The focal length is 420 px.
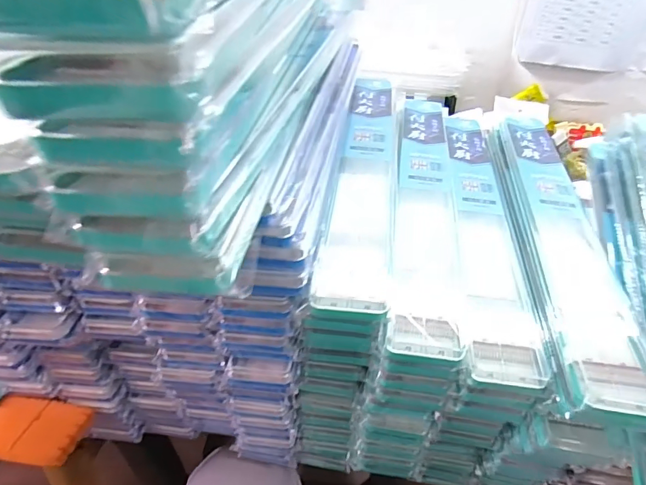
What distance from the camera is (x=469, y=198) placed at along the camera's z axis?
17.76 inches

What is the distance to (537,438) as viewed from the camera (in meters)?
0.308

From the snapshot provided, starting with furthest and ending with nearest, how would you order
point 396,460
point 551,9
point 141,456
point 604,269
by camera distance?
point 141,456 > point 551,9 > point 396,460 > point 604,269

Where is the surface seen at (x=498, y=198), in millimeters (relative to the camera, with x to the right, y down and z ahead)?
(197, -49, 454)

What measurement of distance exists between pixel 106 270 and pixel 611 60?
878 mm

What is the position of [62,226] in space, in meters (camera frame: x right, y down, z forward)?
(-0.101, -0.006, 0.177)

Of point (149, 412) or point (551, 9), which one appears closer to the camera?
point (149, 412)

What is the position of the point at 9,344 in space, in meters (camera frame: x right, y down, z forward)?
(-0.280, 0.092, 0.411)

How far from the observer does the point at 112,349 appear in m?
0.439

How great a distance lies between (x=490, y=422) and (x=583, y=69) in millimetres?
692

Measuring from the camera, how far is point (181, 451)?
2.845 feet

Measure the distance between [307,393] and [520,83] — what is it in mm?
697

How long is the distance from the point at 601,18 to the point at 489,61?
19.3 centimetres

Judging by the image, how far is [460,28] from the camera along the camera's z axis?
75.8 cm

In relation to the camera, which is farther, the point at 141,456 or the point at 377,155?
the point at 141,456

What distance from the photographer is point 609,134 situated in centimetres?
46.7

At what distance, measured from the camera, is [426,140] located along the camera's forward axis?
0.519 metres

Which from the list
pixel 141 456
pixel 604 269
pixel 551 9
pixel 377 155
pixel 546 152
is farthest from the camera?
pixel 141 456

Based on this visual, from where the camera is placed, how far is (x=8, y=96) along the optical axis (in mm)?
127

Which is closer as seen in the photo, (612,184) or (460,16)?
(612,184)

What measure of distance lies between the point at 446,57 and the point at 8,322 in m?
0.775

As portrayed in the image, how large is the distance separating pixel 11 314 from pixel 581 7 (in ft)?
2.921

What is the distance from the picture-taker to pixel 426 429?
354 millimetres
